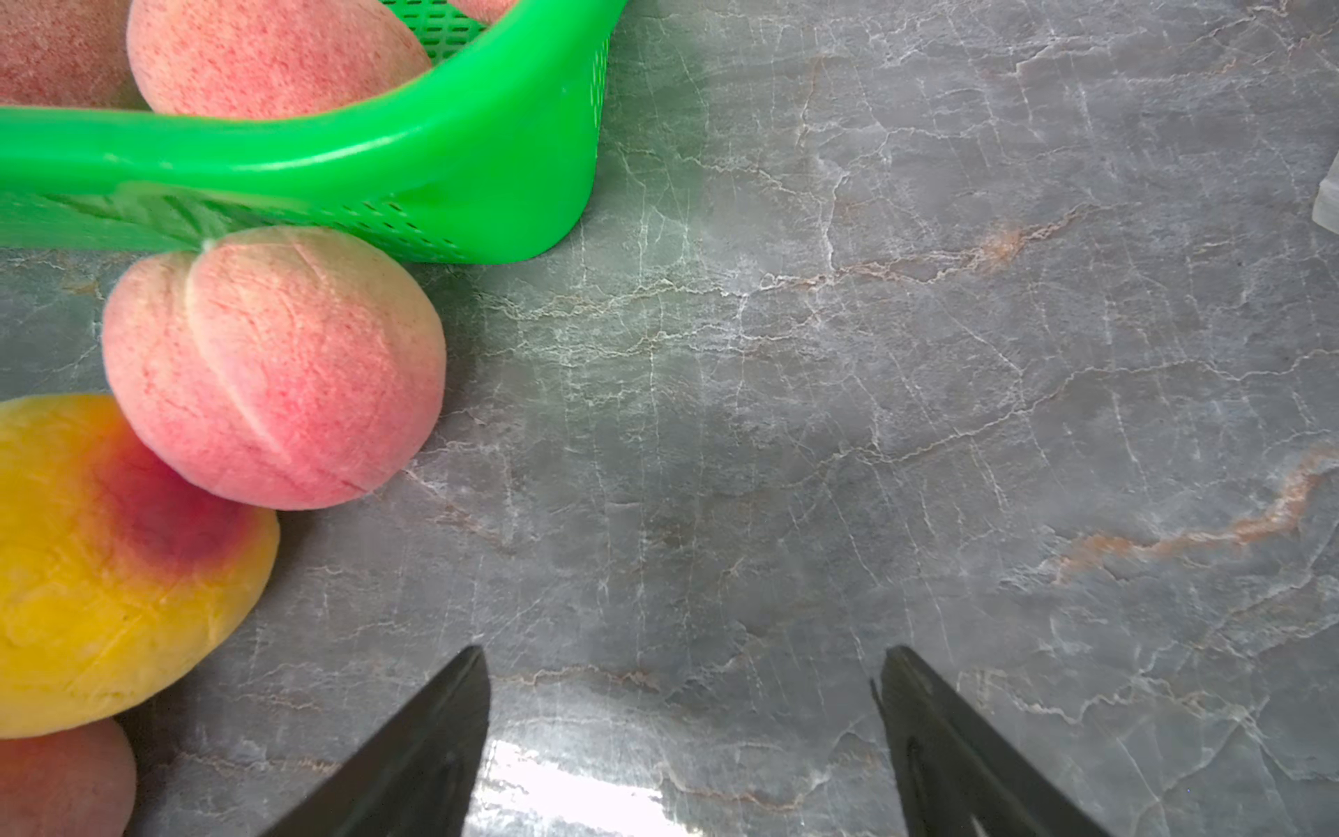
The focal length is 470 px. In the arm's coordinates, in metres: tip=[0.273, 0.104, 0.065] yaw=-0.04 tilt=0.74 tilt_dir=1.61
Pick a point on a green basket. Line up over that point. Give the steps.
Green basket: pixel (448, 169)
Going straight down, the gripper lands at: (693, 632)
Offset right in the image ≈ -0.041 m
Offset up in the image ≈ 0.086 m
Image right, in the arm's axes = (cos(yaw), sin(yaw)) = (cos(-0.04), sin(-0.04)) = (0.999, -0.040)
Image up, in the arm's axes = (-sin(yaw), cos(yaw)) = (0.040, 0.999)
Move = offset right × image right + offset up × image up = -0.041 × (0.999, -0.040) + 0.086 × (0.040, 0.999) = (-0.038, 0.088) m
New position = tip + move = (0.273, 0.104) + (-0.038, 0.088) = (0.235, 0.192) m
Length of the move = √((-0.038)² + 0.088²) = 0.096 m
Already lined up (within 0.02 m)? 0.096 ≥ 0.02, so no
